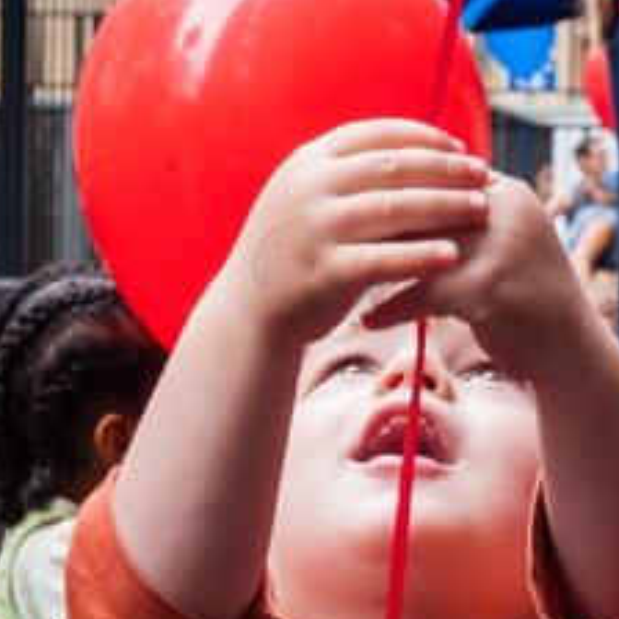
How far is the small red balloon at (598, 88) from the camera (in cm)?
563.7
